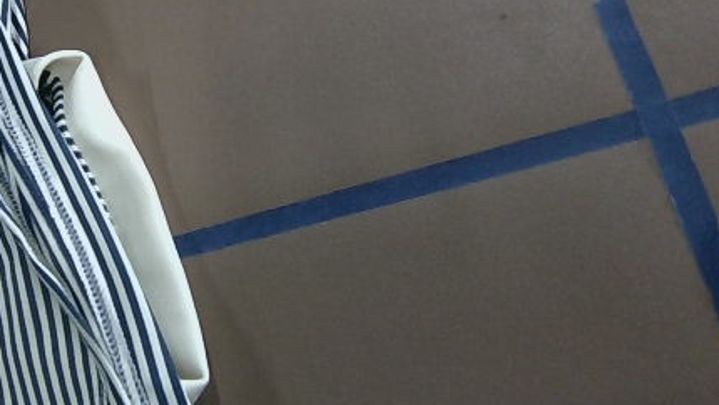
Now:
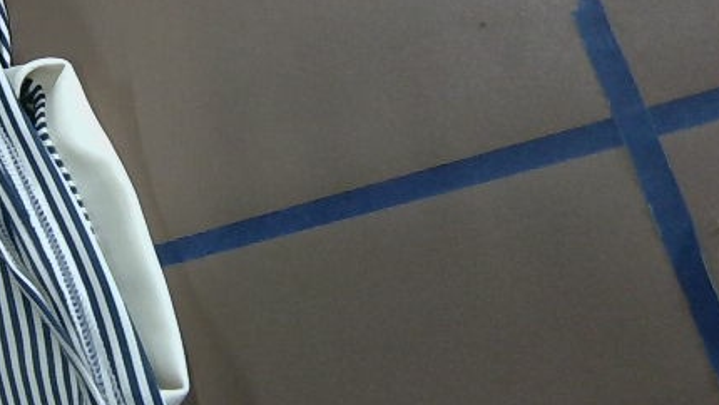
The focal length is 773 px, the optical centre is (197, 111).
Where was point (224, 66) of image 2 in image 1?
[243, 58]
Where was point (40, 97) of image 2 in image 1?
[59, 89]
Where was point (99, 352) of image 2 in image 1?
[119, 342]
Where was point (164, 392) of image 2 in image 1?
[184, 382]
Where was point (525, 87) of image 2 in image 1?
[546, 79]
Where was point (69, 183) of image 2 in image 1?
[88, 174]
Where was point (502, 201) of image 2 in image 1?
[523, 193]
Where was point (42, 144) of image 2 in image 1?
[61, 136]
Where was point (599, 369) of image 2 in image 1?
[621, 360]
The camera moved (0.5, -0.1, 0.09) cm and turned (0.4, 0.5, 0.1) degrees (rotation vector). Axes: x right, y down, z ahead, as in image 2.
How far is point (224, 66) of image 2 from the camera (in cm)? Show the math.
Same point in image 1: (243, 58)
Lens distortion: small
Without the rotation = (243, 58) rotated by (-0.4, -0.5, -0.1) degrees = (236, 63)
Parallax in x = 236 − 224 = 12 px
Pixels from centre = 236 − 197 = 39 px
Depth = (focal length × move right − pixels from centre × move ahead) ÷ parallax = (773 × 0.5 − 39 × 0.09) ÷ 12 = (386.5 − 3.51) ÷ 12 = 382.99 ÷ 12 = 31.9 cm
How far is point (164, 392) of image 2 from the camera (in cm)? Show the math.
Same point in image 1: (184, 382)
Lens distortion: small
Without the rotation = (184, 382) rotated by (-0.4, -0.5, -0.1) degrees = (178, 388)
Parallax in x = 178 − 164 = 14 px
Pixels from centre = 178 − 197 = -19 px
Depth = (focal length × move right − pixels from centre × move ahead) ÷ parallax = (773 × 0.5 − (-19) × 0.09) ÷ 14 = (386.5 − (-1.71)) ÷ 14 = 388.21 ÷ 14 = 27.7 cm
